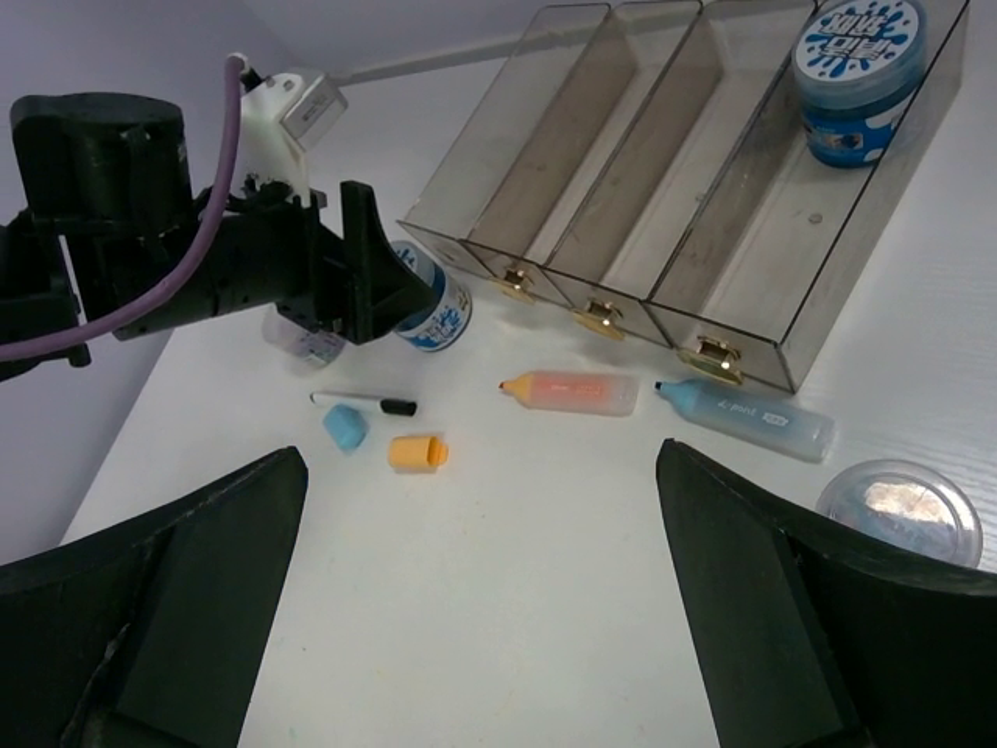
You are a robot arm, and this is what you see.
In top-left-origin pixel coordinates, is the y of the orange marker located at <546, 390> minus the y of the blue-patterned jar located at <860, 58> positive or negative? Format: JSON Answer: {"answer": "positive"}
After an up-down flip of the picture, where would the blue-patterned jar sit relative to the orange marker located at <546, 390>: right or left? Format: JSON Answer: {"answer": "right"}
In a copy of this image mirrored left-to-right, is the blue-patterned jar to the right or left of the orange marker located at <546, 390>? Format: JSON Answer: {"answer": "left"}
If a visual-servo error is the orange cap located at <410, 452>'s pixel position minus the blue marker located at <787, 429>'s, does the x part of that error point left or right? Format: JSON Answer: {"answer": "left"}
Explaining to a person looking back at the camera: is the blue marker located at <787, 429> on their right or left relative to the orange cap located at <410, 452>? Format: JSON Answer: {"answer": "left"}
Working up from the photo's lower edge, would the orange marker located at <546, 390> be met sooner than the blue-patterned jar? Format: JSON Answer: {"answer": "yes"}
